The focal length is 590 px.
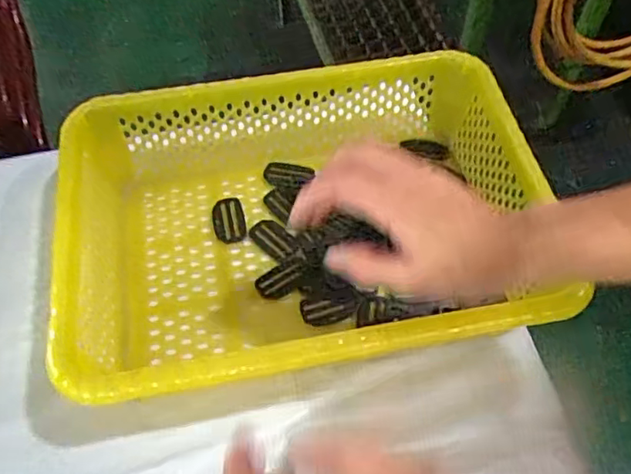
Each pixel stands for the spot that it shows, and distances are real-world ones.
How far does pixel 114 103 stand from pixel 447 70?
28.2cm

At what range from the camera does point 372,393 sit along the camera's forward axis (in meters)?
0.43

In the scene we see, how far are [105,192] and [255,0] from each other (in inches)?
12.75

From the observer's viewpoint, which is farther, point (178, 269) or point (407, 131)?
point (407, 131)

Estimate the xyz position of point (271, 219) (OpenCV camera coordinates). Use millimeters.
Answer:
(-38, -15, 518)

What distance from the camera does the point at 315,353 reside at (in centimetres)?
36.4

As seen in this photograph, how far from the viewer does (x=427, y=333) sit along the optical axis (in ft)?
1.21

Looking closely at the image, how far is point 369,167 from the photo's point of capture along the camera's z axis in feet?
1.08

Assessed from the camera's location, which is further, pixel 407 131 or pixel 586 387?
pixel 407 131

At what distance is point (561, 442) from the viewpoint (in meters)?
0.42

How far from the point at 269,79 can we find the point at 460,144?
18.2 cm

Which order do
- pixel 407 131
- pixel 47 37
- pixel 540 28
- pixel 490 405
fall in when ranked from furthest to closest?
pixel 540 28 > pixel 47 37 > pixel 407 131 > pixel 490 405

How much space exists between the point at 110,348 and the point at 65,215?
107mm

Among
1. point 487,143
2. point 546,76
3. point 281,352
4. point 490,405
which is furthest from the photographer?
point 546,76

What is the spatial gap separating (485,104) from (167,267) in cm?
29.8

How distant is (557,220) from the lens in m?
0.31

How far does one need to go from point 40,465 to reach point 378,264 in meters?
0.28

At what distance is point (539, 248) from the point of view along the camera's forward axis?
305mm

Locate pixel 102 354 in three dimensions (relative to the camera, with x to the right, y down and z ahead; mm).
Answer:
(-159, 88, 440)

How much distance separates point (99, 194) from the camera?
50.0 cm

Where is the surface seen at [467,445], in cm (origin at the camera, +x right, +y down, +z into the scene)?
(10.6, 14.5, 41.0)

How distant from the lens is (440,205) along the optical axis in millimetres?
324

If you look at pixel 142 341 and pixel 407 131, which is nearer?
pixel 142 341
